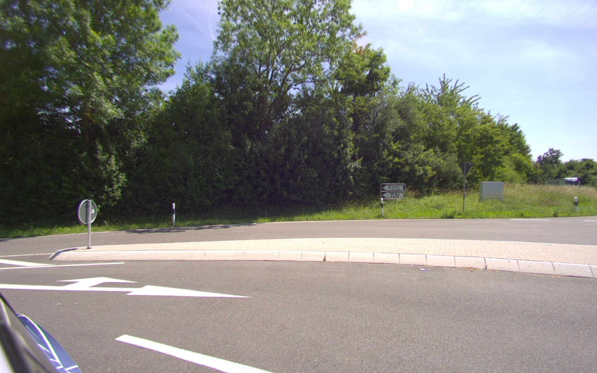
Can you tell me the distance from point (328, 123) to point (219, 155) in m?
6.55

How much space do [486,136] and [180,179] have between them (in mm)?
24577

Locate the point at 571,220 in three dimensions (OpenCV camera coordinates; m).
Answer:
(12.09, 1.47, 14.05)

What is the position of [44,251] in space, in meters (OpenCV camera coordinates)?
(-7.13, 1.76, 8.68)

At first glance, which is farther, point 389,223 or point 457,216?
point 457,216

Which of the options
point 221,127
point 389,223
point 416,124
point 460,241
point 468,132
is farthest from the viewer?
point 468,132

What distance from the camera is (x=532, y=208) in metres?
18.6

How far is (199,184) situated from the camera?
1710 cm

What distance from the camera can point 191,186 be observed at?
1692 cm

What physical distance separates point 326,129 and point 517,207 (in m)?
12.2

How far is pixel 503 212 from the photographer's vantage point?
16.5 meters

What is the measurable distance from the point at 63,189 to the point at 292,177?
11.7m

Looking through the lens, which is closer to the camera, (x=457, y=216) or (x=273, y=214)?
(x=457, y=216)

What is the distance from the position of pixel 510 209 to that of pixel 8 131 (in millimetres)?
26565

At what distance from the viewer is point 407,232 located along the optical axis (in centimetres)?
1089

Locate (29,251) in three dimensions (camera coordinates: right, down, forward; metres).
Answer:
(-7.48, 1.75, 8.60)

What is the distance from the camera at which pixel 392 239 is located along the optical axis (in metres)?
8.52

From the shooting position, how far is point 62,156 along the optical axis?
14911mm

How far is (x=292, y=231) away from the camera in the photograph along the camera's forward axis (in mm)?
11985

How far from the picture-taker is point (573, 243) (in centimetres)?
812

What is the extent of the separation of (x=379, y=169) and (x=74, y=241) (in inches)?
635

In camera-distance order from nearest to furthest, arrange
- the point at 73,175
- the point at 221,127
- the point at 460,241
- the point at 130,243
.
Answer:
the point at 460,241
the point at 130,243
the point at 73,175
the point at 221,127

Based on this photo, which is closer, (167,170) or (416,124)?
(167,170)
